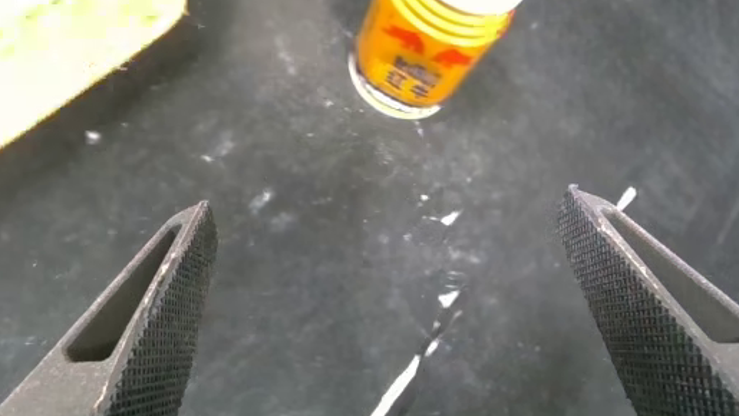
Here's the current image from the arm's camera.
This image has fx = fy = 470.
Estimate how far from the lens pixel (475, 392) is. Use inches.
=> 9.5 in
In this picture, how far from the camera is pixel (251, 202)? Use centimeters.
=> 24.1 cm
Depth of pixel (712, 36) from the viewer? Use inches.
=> 15.2 in
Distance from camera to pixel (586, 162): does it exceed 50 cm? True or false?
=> false
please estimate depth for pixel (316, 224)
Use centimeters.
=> 24.8 cm
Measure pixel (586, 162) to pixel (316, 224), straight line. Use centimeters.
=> 18.6 cm
